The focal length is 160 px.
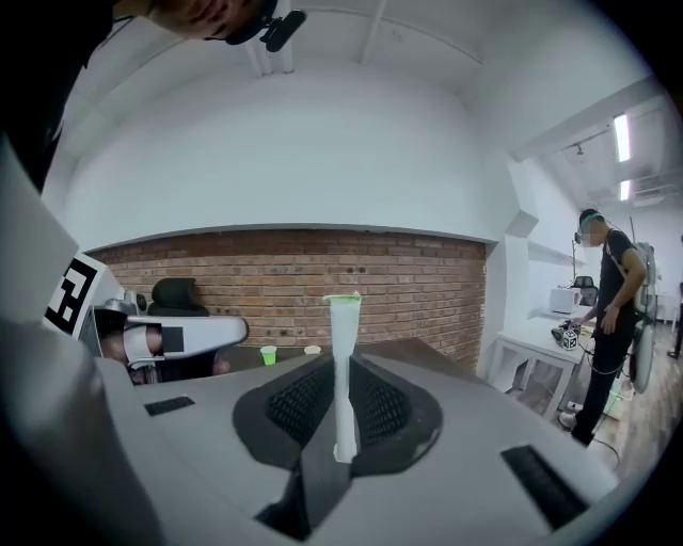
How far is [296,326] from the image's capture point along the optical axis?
85.6cm

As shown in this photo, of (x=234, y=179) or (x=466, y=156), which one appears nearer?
(x=234, y=179)

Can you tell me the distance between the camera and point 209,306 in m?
0.791

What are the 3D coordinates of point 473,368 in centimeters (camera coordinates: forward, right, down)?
(102.7, 111.8, 79.9)

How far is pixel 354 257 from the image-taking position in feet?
2.944

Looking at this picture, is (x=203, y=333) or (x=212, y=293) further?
(x=212, y=293)

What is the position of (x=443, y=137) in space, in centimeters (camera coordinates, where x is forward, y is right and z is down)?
(85.6, 75.2, -101.4)

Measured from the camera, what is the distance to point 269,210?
71.4 centimetres

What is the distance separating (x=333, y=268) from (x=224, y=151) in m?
0.939

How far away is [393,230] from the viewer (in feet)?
2.775

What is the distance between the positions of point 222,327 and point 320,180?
2.682 ft

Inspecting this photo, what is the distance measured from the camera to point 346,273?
0.891m

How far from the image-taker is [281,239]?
847mm

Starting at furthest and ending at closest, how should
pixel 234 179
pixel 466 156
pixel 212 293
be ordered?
pixel 466 156, pixel 212 293, pixel 234 179

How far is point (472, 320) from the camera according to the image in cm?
101.4

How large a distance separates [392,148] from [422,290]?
89.3cm

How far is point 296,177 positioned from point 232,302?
763 mm
